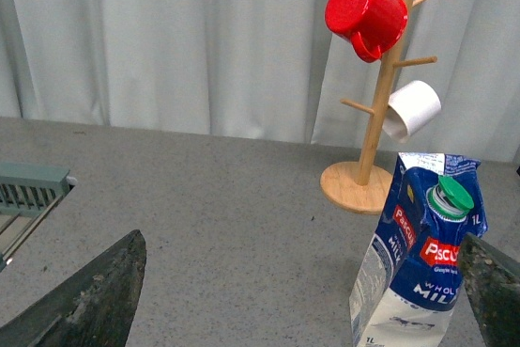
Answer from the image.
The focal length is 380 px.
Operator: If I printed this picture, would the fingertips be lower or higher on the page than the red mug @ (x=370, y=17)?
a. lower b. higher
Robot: a. lower
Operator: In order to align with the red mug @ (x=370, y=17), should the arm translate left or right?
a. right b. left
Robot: a. right
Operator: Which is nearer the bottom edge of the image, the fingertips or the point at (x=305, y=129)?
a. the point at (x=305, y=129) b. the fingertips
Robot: b. the fingertips
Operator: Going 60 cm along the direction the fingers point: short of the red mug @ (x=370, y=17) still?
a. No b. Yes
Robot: a. No
